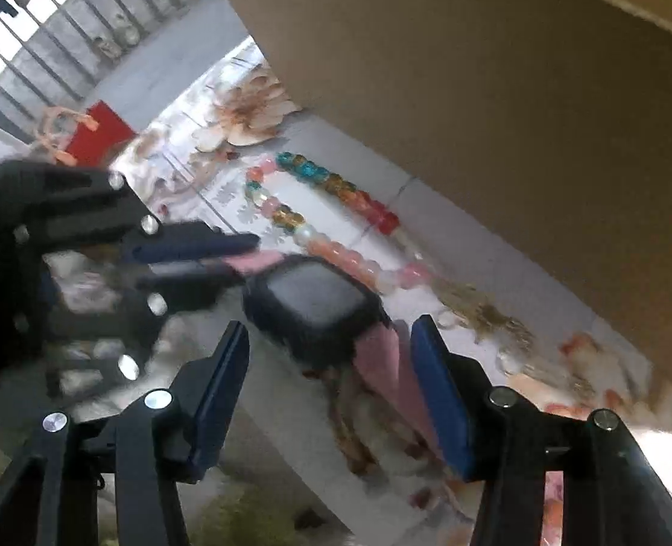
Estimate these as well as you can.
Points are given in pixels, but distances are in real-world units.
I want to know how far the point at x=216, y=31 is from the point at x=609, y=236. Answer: 1932mm
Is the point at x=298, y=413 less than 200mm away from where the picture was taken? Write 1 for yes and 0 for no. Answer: 1
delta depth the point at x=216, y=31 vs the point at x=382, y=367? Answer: 1335mm
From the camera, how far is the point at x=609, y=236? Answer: 95mm
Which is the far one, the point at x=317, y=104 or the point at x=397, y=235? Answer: The point at x=317, y=104
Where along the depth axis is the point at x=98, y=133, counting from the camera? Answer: 1069mm
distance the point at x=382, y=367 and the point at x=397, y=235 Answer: 70mm
